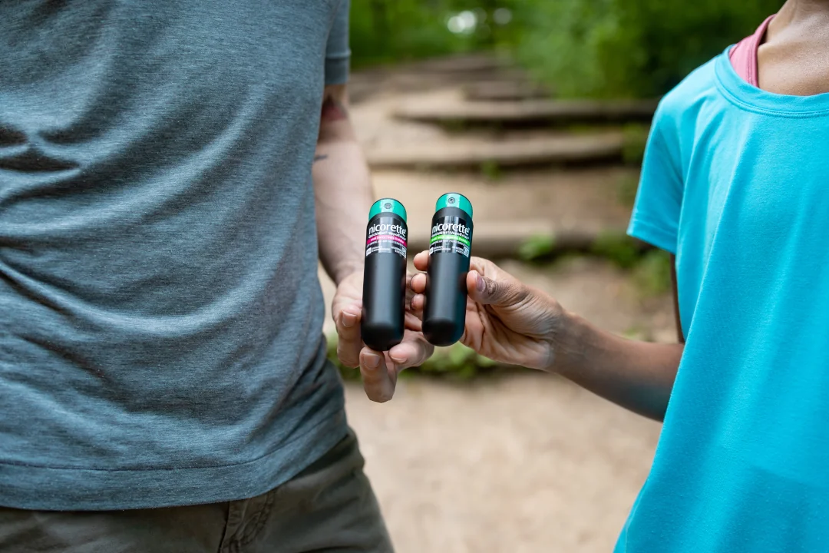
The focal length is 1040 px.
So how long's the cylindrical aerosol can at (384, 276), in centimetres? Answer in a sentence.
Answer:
At its longest, the cylindrical aerosol can at (384, 276) measures roughly 10.4 cm.
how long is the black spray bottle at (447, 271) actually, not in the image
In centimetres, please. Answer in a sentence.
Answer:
Tip to tip, the black spray bottle at (447, 271) measures about 10.1 cm.
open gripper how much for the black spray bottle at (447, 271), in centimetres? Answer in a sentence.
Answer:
The breadth of the black spray bottle at (447, 271) is about 2.6 cm.
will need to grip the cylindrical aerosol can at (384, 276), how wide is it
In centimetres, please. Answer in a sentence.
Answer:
Measured across, the cylindrical aerosol can at (384, 276) comes to 2.8 cm.
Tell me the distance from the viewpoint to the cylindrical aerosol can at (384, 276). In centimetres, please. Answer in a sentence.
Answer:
The picture puts the cylindrical aerosol can at (384, 276) at a depth of 70.6 cm.
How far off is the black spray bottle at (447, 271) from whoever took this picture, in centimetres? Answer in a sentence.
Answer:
The depth at the black spray bottle at (447, 271) is 70.1 cm.
